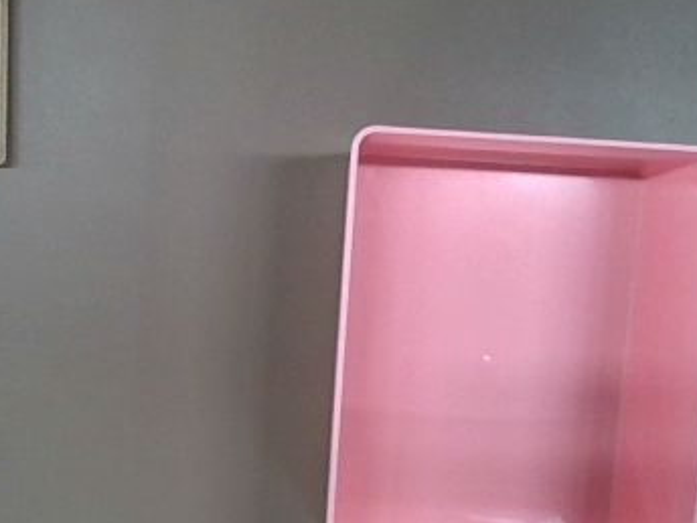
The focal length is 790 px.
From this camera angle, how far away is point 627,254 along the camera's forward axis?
614 millimetres

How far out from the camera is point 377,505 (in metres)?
0.61

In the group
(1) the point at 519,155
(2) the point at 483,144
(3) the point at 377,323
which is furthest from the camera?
(3) the point at 377,323

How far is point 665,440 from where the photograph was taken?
0.57 meters

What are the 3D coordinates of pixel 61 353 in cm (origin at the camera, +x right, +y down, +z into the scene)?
(-21.5, 6.9, 57.0)

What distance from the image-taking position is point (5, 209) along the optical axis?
0.56 metres

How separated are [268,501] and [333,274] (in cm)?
18.2

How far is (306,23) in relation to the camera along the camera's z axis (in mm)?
572

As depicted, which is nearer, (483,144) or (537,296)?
(483,144)

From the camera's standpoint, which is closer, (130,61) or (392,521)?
(130,61)

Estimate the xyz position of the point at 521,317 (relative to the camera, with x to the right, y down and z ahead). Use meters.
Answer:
(0.130, 0.042, 0.608)

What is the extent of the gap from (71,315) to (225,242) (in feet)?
0.42

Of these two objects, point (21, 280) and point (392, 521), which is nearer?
point (21, 280)

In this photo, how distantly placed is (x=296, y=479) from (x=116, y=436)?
0.14 m

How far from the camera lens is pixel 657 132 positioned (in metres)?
0.61

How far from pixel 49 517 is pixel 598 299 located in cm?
45.1

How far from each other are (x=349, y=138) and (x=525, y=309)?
185 mm

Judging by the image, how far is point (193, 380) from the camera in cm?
58.3

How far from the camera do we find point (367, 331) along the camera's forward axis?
0.59 m

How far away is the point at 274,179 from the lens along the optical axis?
57.8 centimetres

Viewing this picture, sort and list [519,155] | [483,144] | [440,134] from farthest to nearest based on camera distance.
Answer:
[519,155], [483,144], [440,134]

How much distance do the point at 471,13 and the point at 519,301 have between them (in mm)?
216

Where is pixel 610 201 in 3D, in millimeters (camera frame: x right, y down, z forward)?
(195, -45, 609)
